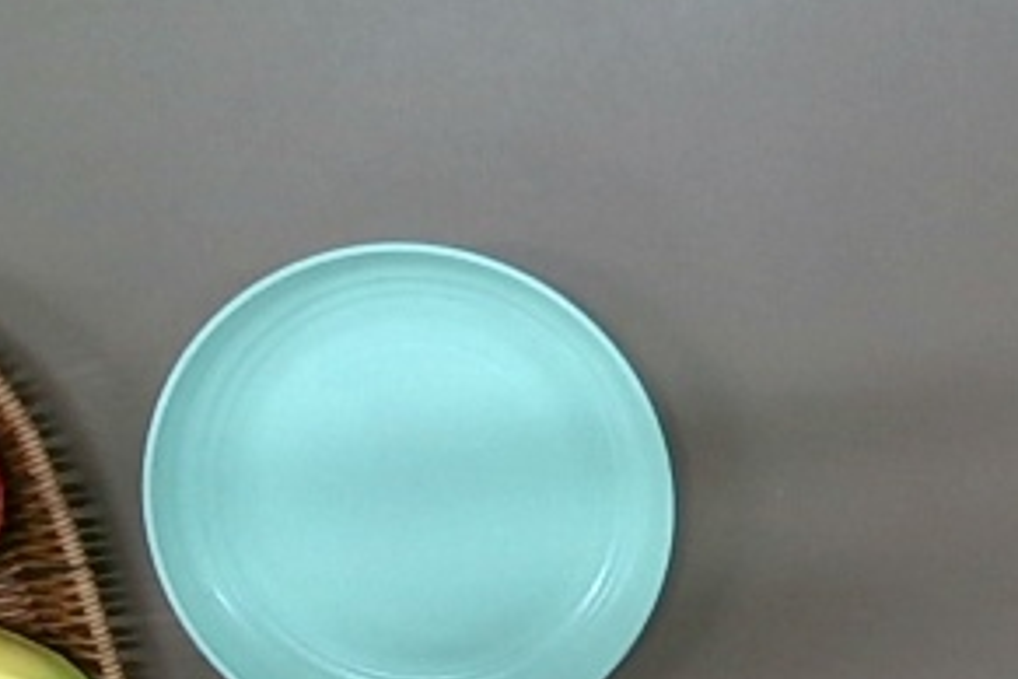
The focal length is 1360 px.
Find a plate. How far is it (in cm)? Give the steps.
Pixel: (407, 456)
Edge pixels: (145, 500), (673, 500)
Size in pixels = 673 - 145 = 528 px
Physical size ~ 19.9 cm
Depth = focal length * physical size / size in pixels = 1360 * 19.9 / 528 = 51.3 cm
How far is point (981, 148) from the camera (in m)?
0.503
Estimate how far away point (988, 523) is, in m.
0.536
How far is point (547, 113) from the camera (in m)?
0.500
